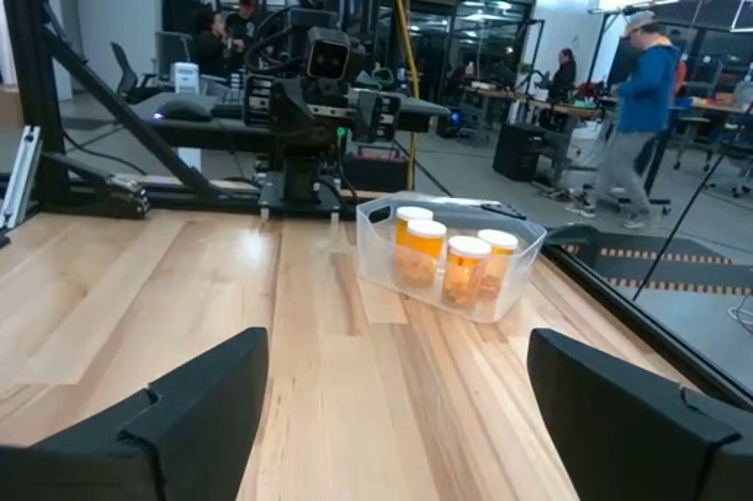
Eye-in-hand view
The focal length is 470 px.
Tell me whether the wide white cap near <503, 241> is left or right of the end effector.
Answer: right
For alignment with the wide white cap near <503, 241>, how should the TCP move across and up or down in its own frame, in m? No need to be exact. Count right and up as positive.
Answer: [0.15, -0.10]
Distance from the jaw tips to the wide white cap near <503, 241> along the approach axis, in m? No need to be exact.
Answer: 0.40
